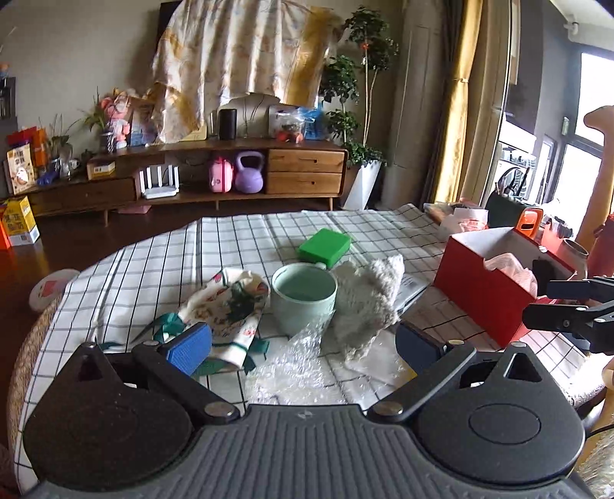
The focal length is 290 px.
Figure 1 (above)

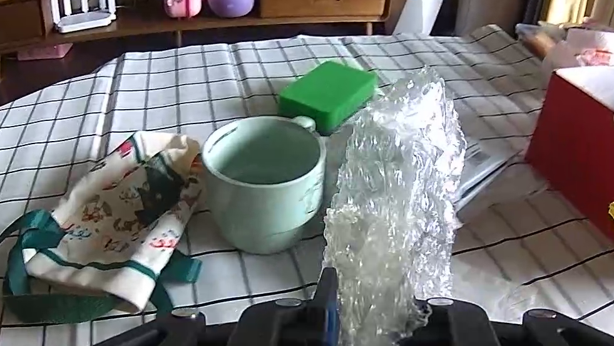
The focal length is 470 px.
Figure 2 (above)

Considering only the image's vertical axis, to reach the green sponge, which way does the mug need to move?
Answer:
up
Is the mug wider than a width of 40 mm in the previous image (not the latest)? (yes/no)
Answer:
yes
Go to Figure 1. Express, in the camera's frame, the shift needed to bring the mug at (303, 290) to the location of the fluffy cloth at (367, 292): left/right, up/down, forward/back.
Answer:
right 86 mm, down 0 mm and back 21 mm
